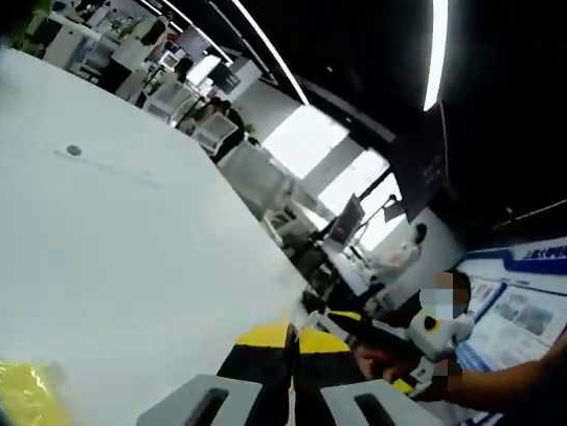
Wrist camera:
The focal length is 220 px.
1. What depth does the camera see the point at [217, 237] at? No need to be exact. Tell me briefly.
From the lens, the point at [217, 237] is about 52cm away.
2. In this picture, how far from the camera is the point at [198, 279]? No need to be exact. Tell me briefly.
The point at [198, 279] lies at roughly 35cm from the camera.
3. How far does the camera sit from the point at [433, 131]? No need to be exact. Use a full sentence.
As far as I can tell, the point at [433, 131] is 69cm from the camera.
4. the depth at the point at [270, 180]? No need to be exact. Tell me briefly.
The camera depth at the point at [270, 180] is 155cm.
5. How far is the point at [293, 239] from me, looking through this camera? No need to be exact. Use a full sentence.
As far as I can tell, the point at [293, 239] is 219cm from the camera.
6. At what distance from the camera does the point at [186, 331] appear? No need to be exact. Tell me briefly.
The point at [186, 331] lies at roughly 25cm from the camera.
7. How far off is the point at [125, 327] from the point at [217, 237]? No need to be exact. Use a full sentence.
As the crow flies, the point at [217, 237] to the point at [125, 327] is 35cm.
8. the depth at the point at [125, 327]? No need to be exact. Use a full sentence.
The range from the camera to the point at [125, 327] is 18cm.
